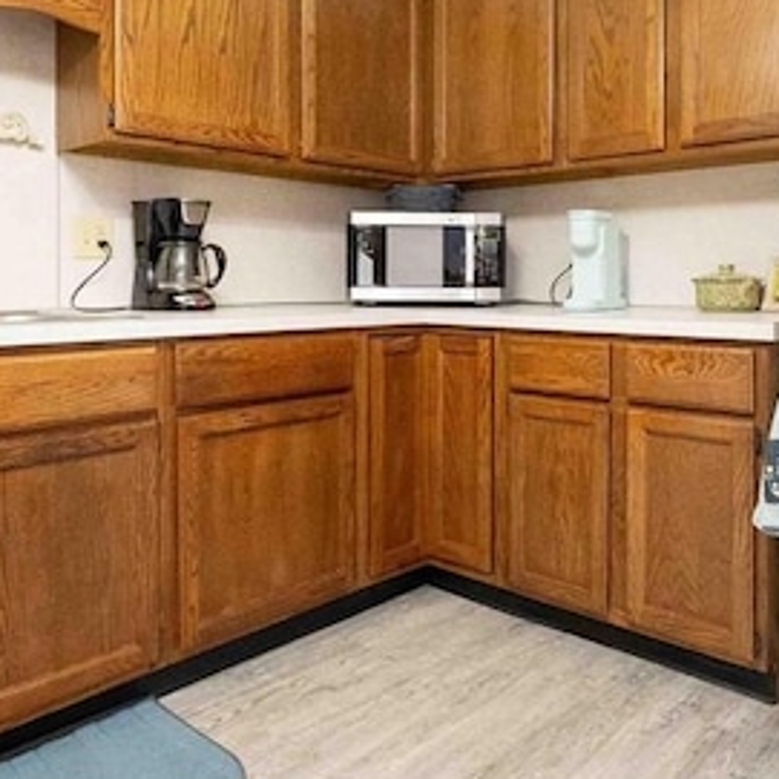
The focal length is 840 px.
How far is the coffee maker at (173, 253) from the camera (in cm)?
246.7
